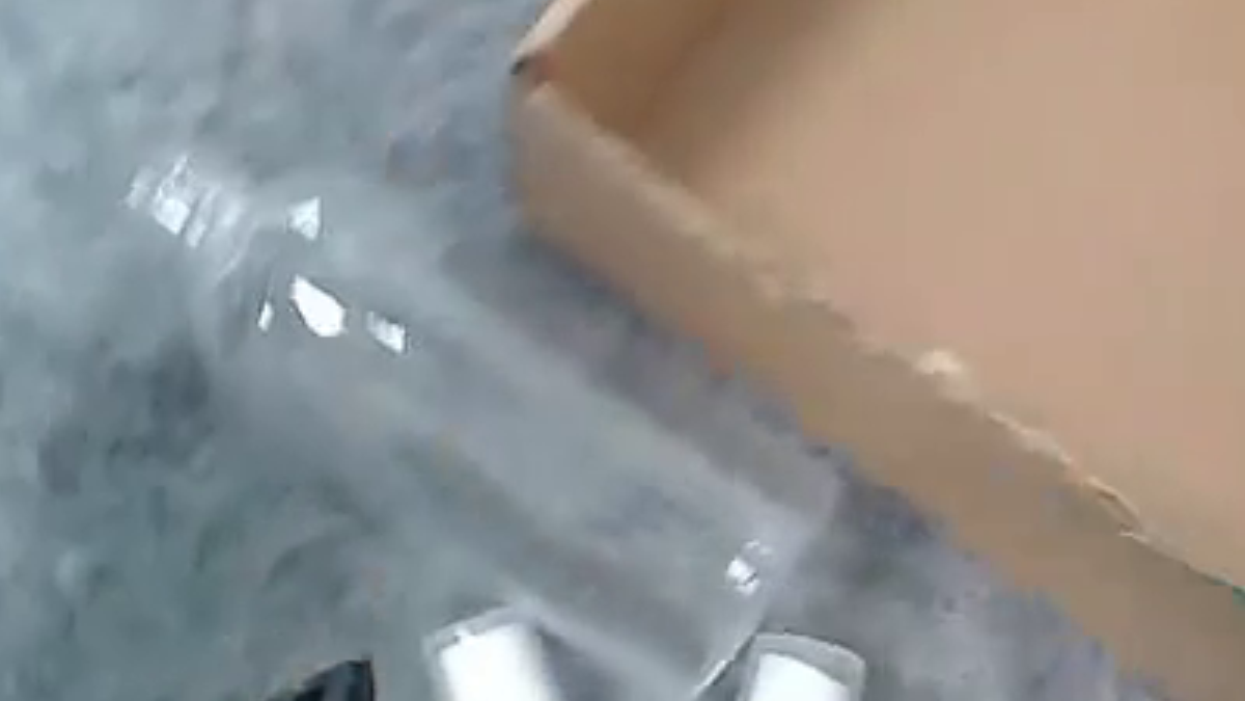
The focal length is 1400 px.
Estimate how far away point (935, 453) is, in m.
0.209
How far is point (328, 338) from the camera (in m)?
0.237
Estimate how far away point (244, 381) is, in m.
0.235
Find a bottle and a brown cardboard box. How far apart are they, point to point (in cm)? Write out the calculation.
Bottle: pixel (343, 338), depth ≈ 23.7 cm
Brown cardboard box: pixel (1090, 235), depth ≈ 24.2 cm
Difference across the image ≈ 12.9 cm
Depth difference = 24.2 − 23.7 = 0.5 cm
Straight-line distance = √(difference across the image² + depth difference²) = √(12.9² + 0.5²) = 12.9 cm
